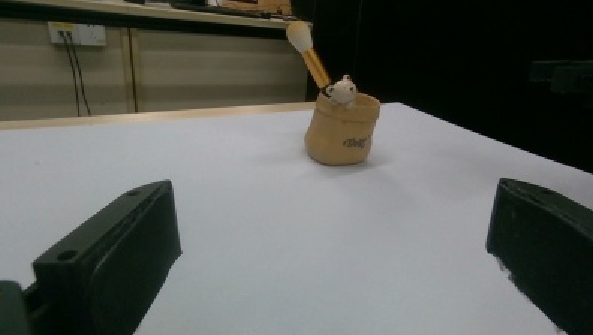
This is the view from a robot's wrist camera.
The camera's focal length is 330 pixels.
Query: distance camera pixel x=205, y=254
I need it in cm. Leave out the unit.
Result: 23.0
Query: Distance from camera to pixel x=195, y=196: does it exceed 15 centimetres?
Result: Yes
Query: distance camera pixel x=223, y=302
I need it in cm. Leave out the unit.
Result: 19.6
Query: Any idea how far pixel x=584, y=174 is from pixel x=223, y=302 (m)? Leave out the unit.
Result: 0.566
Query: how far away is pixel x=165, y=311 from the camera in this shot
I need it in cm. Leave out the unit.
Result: 18.5
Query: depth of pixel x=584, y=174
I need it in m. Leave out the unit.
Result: 0.485
